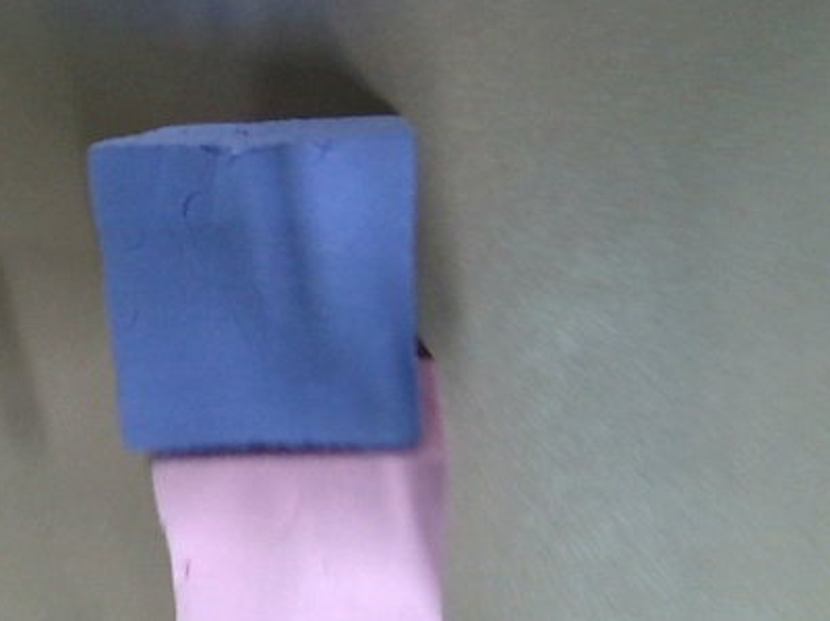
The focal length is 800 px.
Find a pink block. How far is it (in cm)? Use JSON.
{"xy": [307, 553], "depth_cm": 15.7}
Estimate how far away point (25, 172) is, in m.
0.199
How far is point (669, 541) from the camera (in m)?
0.217
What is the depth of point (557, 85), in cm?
18.3
